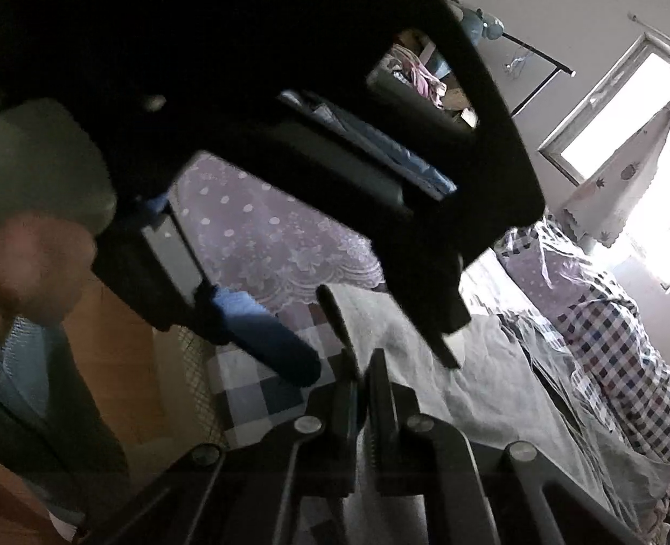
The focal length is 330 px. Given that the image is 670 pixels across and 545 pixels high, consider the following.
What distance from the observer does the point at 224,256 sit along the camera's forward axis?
0.256 m

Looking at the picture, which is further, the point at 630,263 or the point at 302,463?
the point at 630,263

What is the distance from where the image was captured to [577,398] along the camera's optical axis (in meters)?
0.459

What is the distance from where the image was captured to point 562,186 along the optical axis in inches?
50.59

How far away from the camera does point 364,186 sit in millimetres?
69

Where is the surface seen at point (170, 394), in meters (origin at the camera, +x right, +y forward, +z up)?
(-0.110, 0.190, -0.080)

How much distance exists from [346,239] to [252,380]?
14.0 centimetres

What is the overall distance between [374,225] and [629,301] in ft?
3.803

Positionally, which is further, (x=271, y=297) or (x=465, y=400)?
(x=271, y=297)

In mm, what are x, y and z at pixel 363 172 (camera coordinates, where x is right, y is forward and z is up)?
(6, 69, 22)

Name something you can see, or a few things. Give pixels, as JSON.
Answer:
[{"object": "bright window", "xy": [662, 158]}]

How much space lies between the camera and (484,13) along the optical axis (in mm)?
1224

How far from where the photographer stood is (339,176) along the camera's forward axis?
6.7cm

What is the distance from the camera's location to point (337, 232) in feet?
0.926

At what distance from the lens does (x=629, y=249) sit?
1036mm

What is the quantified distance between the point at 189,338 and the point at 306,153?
194 mm

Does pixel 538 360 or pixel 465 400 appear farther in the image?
pixel 538 360

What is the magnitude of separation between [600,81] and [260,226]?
195.0cm
